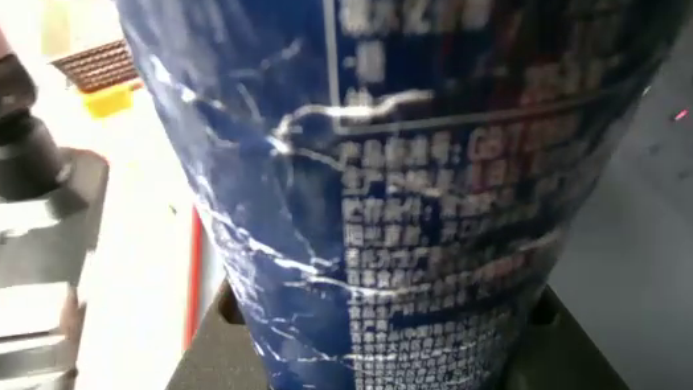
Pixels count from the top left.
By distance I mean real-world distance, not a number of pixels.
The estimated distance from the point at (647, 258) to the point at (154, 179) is 0.530 metres.
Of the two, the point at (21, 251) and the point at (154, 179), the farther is the point at (154, 179).
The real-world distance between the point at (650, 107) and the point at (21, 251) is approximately 0.558 metres.
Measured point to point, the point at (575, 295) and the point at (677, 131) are 0.116 metres apart.
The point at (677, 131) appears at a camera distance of 0.261 metres.
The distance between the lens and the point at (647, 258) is 0.265 metres.
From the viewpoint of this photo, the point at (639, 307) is 0.247 metres away.
